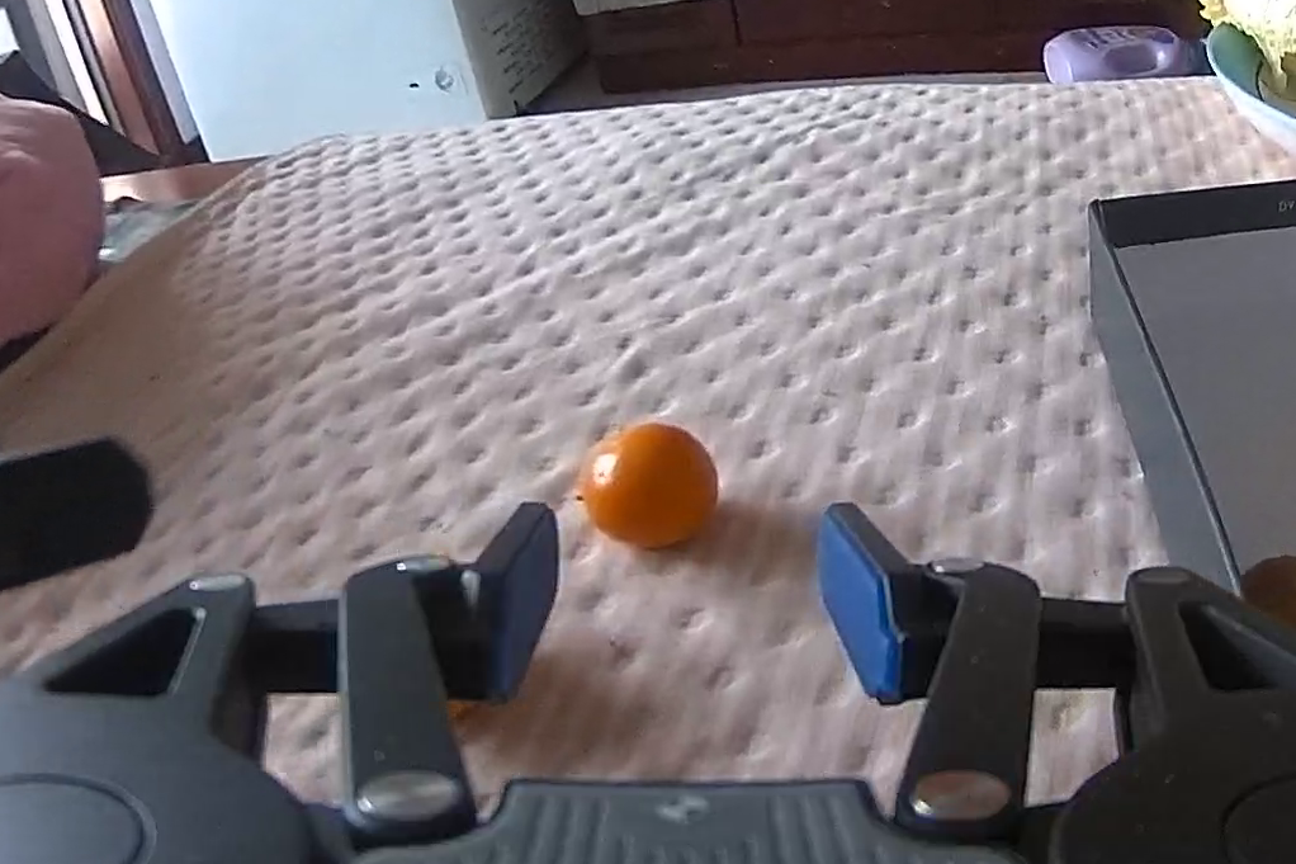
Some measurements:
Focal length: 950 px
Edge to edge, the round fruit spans 1.4 in.
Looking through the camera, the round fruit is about 9.0 in away.
